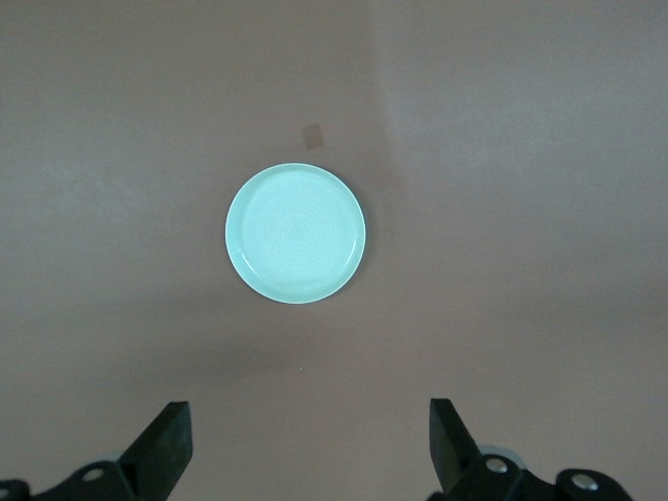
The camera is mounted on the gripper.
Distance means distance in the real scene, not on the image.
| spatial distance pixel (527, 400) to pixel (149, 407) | 21.4 inches |
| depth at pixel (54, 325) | 22.7 inches |
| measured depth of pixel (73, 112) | 21.2 inches |
